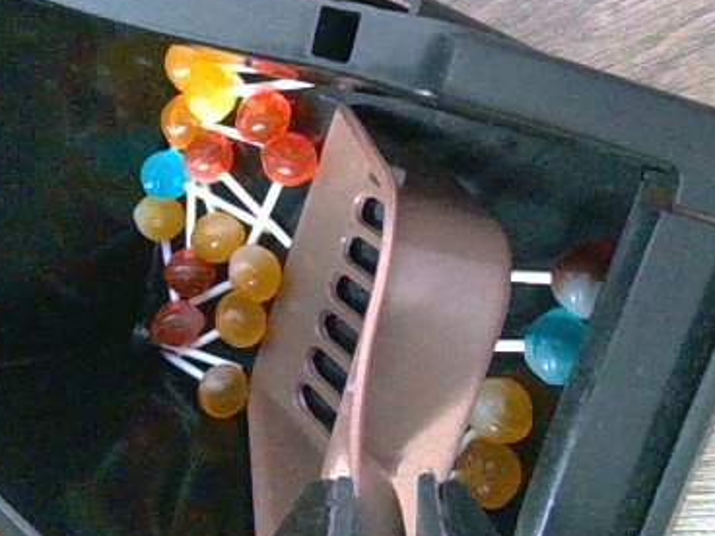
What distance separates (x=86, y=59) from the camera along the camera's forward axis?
7.72 inches

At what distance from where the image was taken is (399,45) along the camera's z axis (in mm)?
100

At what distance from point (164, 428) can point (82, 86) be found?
3.66 inches

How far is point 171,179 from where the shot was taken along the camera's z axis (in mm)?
219

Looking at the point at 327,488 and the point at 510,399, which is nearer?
the point at 327,488

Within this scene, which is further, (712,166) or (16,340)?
(16,340)

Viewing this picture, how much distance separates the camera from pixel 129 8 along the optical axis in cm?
12.8

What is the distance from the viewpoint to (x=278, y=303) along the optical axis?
0.670 feet

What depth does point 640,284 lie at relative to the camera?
3.88 inches

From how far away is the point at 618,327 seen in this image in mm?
100

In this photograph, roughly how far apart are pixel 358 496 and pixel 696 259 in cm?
5.3

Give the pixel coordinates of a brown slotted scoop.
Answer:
(399,290)

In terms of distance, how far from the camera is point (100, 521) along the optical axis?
166mm

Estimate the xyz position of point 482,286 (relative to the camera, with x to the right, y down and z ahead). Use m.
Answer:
(0.021, 0.003, 0.125)

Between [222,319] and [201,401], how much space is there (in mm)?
26

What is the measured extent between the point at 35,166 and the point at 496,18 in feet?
0.402

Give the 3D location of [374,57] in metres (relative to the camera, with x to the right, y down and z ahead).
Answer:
(0.002, -0.029, 0.103)

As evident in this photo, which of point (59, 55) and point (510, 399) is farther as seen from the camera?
point (59, 55)
